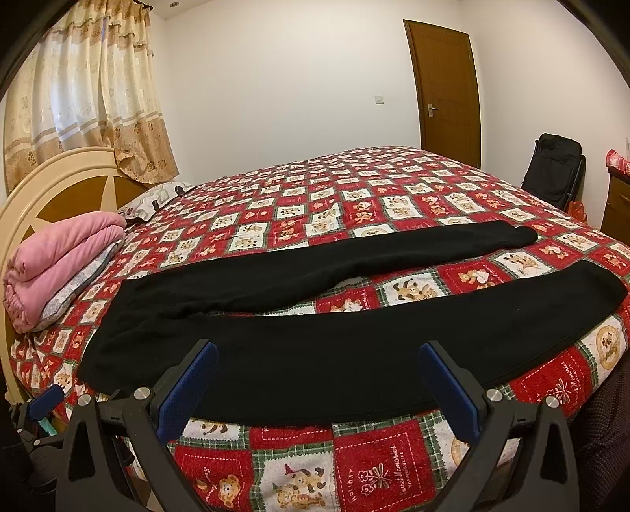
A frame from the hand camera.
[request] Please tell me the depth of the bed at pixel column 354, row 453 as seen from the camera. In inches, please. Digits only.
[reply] 6.5
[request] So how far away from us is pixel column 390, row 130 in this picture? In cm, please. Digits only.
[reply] 208.8
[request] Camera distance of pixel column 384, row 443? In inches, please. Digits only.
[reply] 6.6
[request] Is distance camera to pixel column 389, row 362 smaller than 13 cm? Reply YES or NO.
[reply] NO
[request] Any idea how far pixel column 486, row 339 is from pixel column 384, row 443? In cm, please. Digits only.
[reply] 14.6
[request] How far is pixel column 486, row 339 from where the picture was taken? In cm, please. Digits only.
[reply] 20.2
